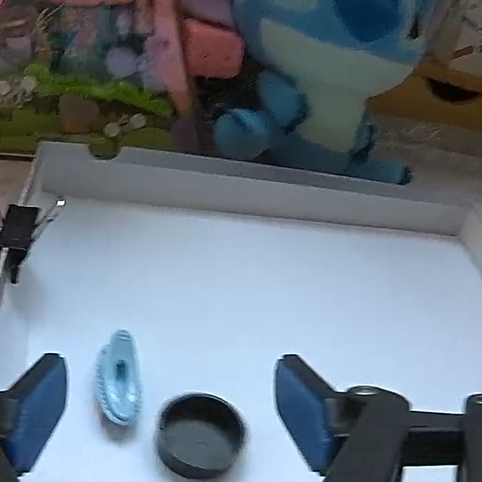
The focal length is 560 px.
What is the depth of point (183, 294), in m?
0.276
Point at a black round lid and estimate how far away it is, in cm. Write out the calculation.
Location: (200, 431)
Endpoints: (157, 436), (244, 436)
Apparent size = 244 − 157 = 87 px
True size ≈ 3.3 cm
Distance = focal length × true size ÷ apparent size = 560 × 3.3 ÷ 87 = 21.2 cm
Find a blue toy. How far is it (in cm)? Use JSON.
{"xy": [328, 10], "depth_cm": 33.4}
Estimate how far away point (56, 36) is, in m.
0.341
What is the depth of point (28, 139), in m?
0.363
